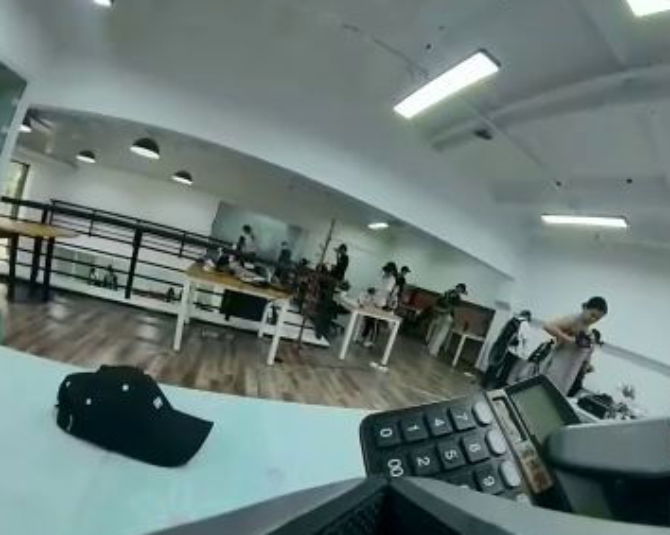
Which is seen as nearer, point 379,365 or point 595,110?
point 595,110

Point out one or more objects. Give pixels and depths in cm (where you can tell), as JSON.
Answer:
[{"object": "cap", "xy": [131, 416], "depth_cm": 38.9}, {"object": "calculator", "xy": [468, 437]}]

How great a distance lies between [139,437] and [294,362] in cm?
265.2

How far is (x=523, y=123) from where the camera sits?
2.782m

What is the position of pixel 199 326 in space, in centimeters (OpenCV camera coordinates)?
(-157.2, 61.5, 318.9)

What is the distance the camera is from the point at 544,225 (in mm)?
4361

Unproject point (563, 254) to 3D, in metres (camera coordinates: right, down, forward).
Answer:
(3.936, -0.438, 4.123)

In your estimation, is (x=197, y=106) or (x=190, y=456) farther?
(x=197, y=106)

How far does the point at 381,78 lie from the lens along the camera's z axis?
323.7cm

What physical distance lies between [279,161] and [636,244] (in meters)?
5.251

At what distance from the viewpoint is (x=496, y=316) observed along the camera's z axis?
4848 mm

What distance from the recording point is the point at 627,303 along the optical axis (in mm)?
2954

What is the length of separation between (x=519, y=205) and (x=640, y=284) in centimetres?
234.4

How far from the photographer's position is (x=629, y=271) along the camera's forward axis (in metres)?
3.054

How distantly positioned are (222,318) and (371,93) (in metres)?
3.406

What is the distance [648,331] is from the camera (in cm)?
256.1

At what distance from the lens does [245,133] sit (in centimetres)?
339.5

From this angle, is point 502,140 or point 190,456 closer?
point 190,456
